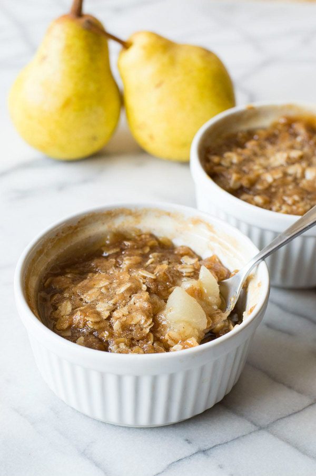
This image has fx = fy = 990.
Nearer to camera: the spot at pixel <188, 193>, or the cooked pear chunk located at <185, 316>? I'd say the cooked pear chunk located at <185, 316>.
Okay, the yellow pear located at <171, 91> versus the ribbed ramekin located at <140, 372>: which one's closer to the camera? Pretty sure it's the ribbed ramekin.
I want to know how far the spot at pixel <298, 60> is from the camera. The camera is 64.5 cm from the spot at pixel <298, 60>.
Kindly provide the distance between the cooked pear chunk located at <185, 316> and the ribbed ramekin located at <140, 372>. That's roughly 3.4 cm.
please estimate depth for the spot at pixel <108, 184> About 52.3 cm from the camera.
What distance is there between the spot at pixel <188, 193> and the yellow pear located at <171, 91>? Close to 5.5 cm.
